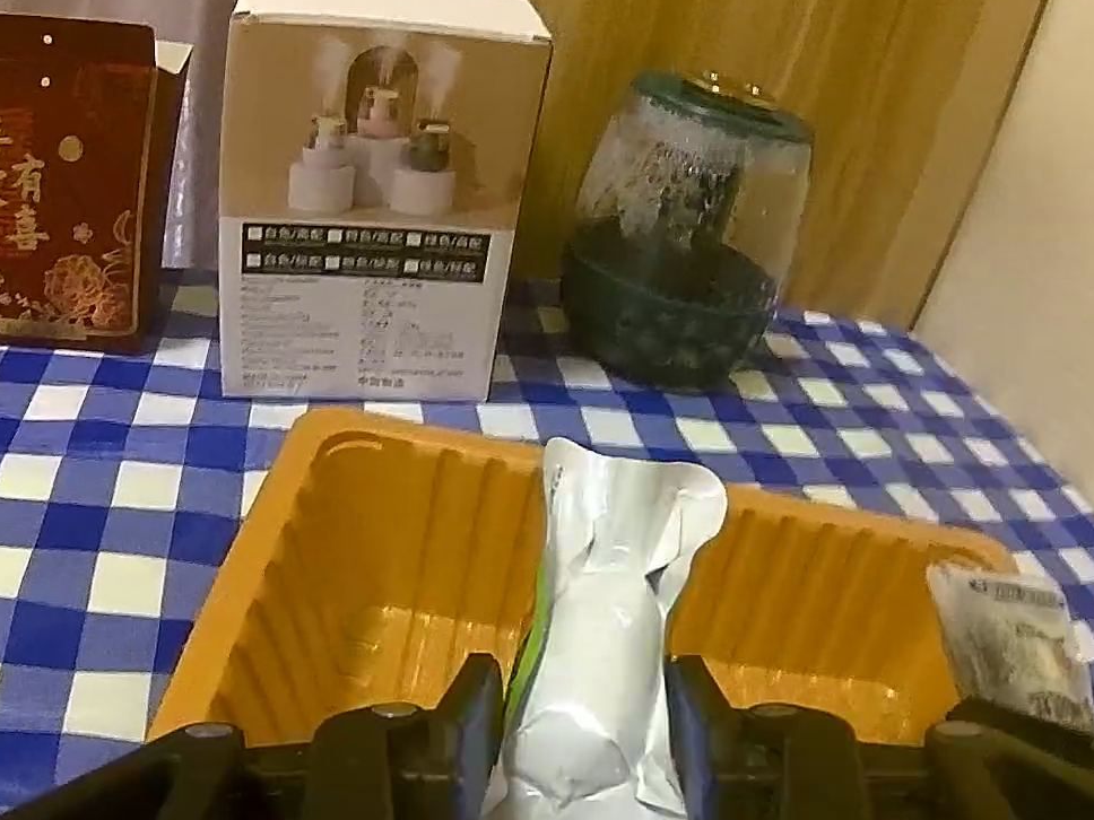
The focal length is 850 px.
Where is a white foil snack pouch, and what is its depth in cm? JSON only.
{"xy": [606, 647], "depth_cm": 14.5}
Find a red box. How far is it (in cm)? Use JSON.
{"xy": [52, 184], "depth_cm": 31.4}
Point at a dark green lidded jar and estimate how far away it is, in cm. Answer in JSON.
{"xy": [685, 241], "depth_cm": 41.9}
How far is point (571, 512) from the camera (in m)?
0.170
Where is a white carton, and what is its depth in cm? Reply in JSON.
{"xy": [380, 184], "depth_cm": 33.7}
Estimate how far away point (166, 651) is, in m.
0.255
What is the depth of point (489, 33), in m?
0.310
